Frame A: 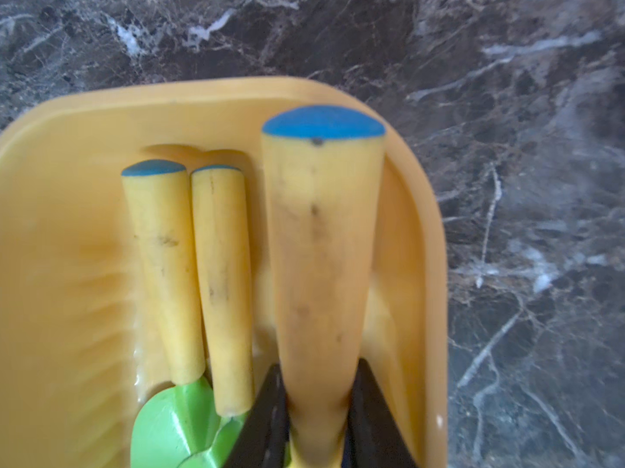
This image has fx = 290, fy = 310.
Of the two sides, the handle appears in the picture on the left.
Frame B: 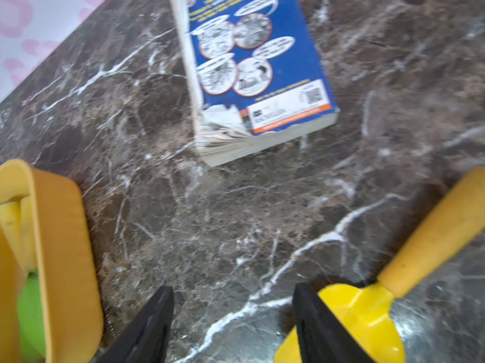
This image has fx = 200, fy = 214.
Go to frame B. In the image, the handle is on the right.
